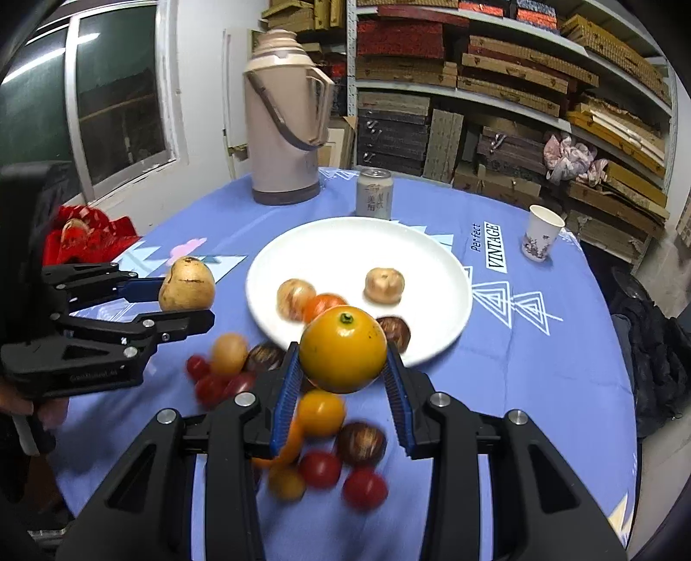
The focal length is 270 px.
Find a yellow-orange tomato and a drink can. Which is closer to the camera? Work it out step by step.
Yellow-orange tomato: at (344, 343), depth: about 9.6 cm
Drink can: at (375, 182), depth: about 40.9 cm
Compare the depths: 9.6 < 40.9
Answer: yellow-orange tomato
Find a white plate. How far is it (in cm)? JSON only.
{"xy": [332, 254], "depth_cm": 37.1}
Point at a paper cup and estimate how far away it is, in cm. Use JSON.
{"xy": [545, 225], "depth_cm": 33.1}
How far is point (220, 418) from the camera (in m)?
0.063
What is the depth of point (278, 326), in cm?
26.3
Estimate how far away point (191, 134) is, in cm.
111.8
